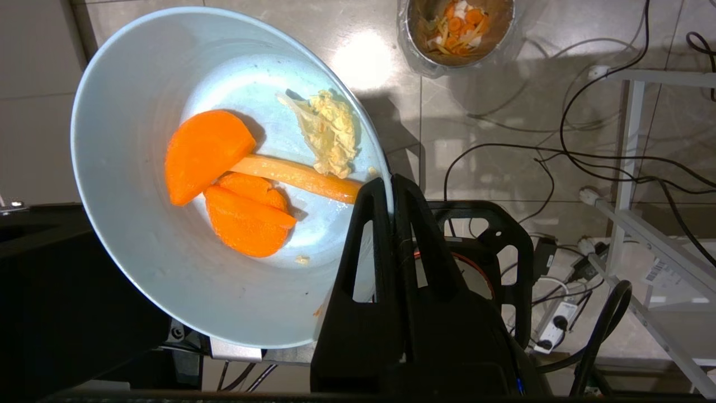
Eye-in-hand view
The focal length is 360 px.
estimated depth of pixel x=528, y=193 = 107.9 cm
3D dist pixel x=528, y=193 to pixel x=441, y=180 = 26.1 cm
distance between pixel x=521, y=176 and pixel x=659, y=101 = 37.8 cm
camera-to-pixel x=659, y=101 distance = 92.7 cm
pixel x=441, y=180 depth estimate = 109.3 cm
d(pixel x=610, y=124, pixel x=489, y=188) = 35.5 cm
